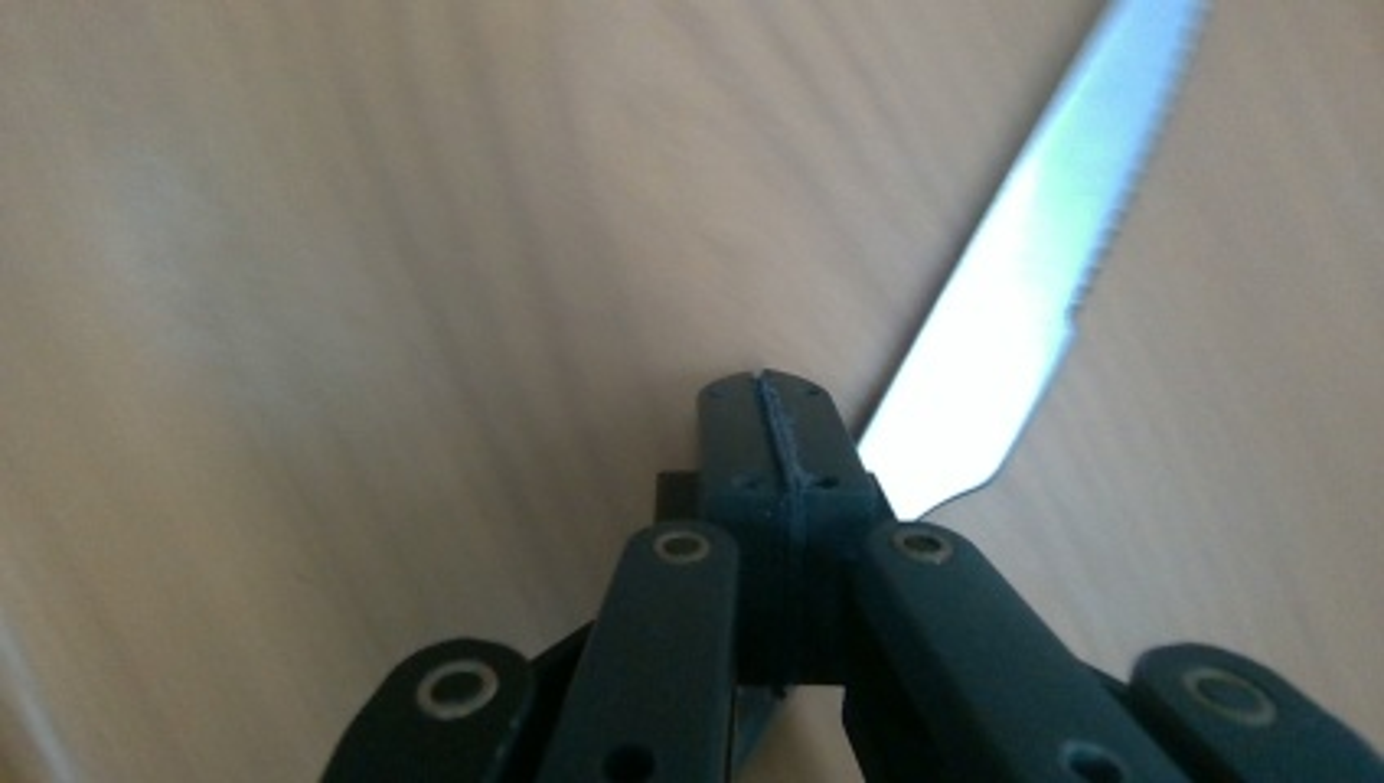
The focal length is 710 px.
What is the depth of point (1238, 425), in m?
0.108
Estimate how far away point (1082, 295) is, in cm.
10.9
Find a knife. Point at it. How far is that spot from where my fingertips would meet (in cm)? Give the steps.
Where the fingertips would meet: at (747, 432), depth ~ 11.2 cm
Knife: at (1042, 246), depth ~ 10.9 cm
Forward = object depth - fingertip depth = 10.9 - 11.2 = -0.3 cm
Right of the fingertips ~ 4.5 cm
Down from the fingertips ~ -2.9 cm
Distance = sqrt(forward**2 + right**2 + down**2) = sqrt((-0.3)**2 + 4.5**2 + (-2.9)**2) = 5.4 cm
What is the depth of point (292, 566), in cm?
11.7
